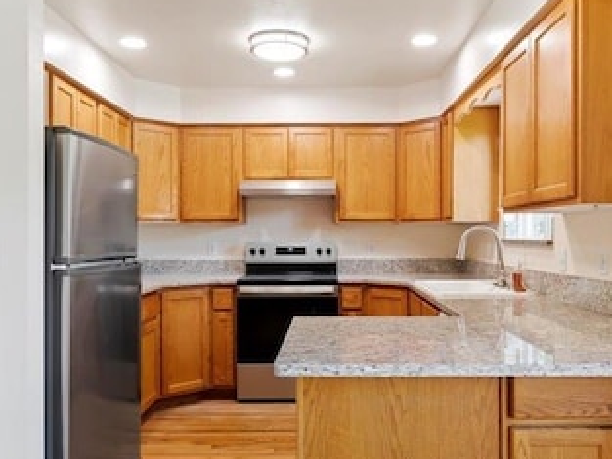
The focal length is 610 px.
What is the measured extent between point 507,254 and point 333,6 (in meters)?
1.81

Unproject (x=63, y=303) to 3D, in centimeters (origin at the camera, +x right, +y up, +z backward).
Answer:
(-91, -28, -232)

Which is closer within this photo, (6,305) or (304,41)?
(6,305)

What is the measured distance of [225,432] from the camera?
3788mm

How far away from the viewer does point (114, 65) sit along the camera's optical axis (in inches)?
162

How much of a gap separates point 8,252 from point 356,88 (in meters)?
3.26

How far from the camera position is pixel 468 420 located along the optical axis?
163 centimetres

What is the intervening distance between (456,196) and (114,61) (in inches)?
97.5

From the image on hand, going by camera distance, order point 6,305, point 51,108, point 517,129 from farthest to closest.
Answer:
point 51,108
point 517,129
point 6,305

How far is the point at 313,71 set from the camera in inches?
172

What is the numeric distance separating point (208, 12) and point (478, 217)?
214cm

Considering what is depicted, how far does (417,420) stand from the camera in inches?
64.5

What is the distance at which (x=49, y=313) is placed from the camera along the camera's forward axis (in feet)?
7.56

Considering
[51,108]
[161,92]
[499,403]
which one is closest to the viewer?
[499,403]

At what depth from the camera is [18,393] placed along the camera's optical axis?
214 cm

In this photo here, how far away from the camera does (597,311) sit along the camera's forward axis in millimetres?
2473

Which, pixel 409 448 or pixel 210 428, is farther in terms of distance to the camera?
pixel 210 428

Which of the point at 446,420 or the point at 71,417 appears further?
the point at 71,417

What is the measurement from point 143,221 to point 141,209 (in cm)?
30

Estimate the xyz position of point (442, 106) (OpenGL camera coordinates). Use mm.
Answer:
(1004, 901, -4447)

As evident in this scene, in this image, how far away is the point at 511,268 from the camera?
359 centimetres

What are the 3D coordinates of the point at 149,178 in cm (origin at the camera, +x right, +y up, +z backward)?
(-116, 38, -456)

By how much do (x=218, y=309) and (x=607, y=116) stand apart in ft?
10.6
